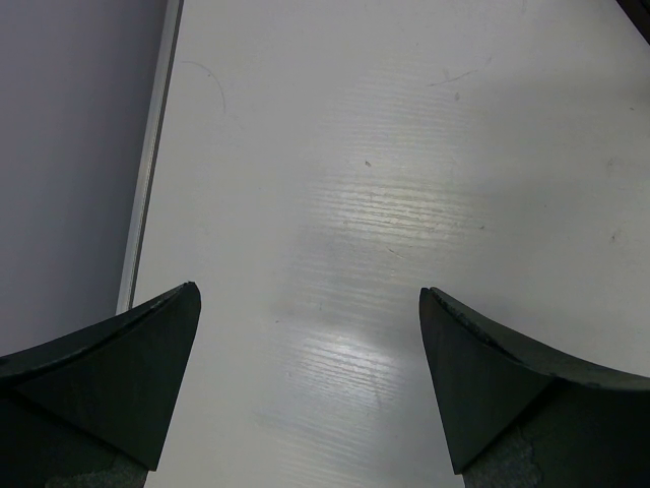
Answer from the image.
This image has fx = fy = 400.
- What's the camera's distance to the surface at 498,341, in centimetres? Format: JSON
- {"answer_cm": 9.2}
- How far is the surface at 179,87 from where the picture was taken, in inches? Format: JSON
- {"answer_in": 11.2}
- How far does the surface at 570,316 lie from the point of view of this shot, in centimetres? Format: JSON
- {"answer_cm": 21.4}
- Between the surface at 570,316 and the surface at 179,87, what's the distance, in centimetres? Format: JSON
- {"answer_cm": 29.2}
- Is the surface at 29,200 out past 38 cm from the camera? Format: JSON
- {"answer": false}
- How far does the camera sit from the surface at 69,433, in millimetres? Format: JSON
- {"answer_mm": 76}
